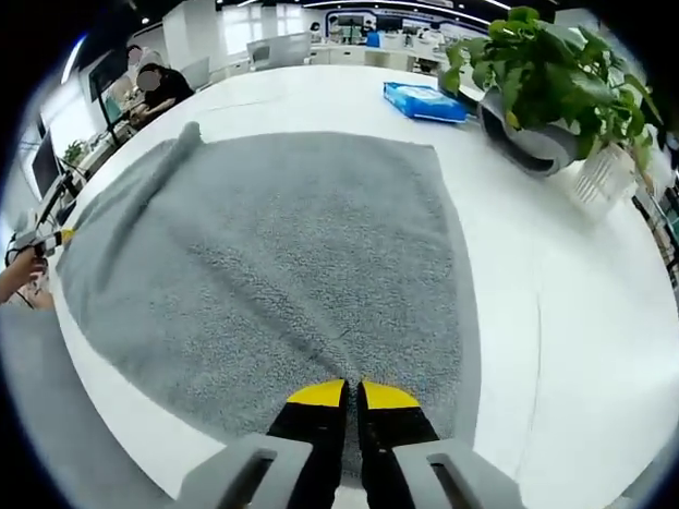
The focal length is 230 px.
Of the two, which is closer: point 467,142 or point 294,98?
point 467,142

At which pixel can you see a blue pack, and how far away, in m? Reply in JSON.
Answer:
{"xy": [423, 100], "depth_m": 0.299}

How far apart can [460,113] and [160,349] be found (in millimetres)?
486

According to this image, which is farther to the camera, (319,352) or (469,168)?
(469,168)

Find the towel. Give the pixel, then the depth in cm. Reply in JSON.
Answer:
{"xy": [286, 245], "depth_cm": 16.1}

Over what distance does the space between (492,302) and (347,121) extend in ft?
1.002

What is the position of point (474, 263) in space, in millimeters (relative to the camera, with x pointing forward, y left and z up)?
(154, -103, -5)

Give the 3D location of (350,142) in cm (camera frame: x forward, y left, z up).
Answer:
(23.3, -1.1, 12.5)

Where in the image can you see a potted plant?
(534, 77)

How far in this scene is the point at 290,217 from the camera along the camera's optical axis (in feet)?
0.579

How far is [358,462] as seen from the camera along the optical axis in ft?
0.260

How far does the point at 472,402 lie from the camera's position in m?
0.095

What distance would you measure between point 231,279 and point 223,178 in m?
0.134

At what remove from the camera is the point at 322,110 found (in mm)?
342

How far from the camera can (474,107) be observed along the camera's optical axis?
324 mm

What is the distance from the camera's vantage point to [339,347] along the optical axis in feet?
0.383

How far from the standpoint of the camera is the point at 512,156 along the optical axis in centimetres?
25.6

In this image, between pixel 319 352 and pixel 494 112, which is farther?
pixel 494 112

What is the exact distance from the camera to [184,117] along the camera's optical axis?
47.7 centimetres

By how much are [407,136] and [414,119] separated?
3.43 inches
